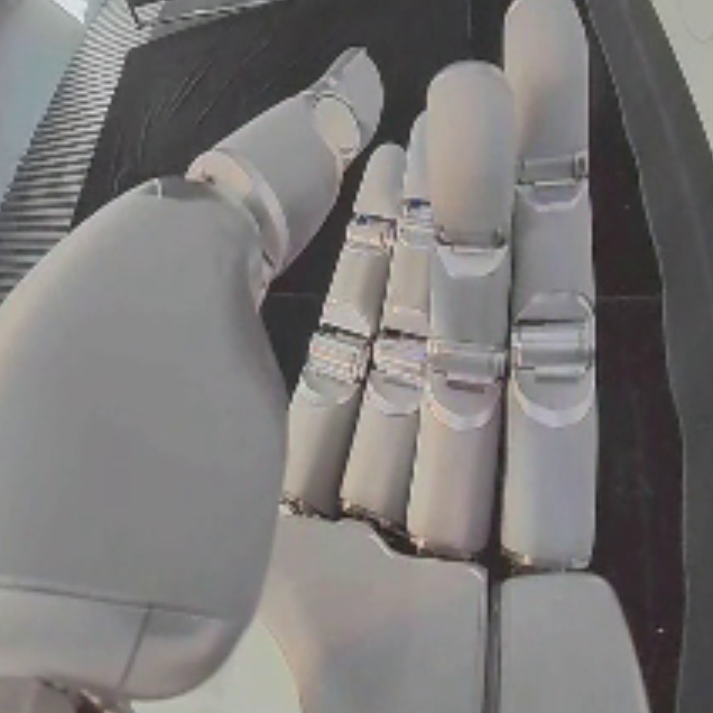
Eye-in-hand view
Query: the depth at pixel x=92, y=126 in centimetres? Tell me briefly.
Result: It's about 116.1 cm away.
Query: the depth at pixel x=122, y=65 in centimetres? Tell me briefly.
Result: It's about 124.4 cm away.
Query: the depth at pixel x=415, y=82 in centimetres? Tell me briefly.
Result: It's about 91.1 cm away.
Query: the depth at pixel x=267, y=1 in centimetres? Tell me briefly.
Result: It's about 115.9 cm away.
